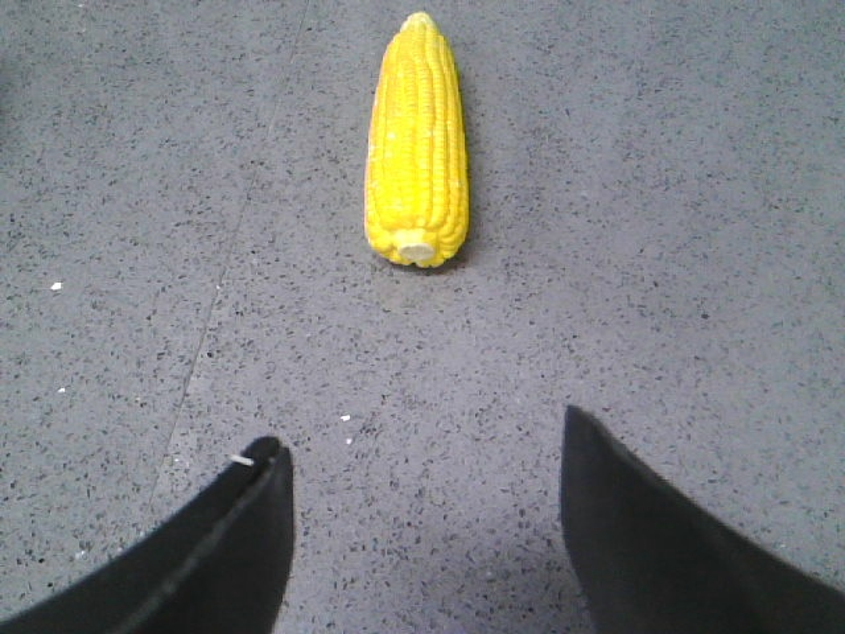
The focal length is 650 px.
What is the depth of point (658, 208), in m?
0.353
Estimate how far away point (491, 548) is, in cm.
25.6
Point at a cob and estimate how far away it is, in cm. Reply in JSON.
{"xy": [415, 184], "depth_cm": 30.2}
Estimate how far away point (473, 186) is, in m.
0.362
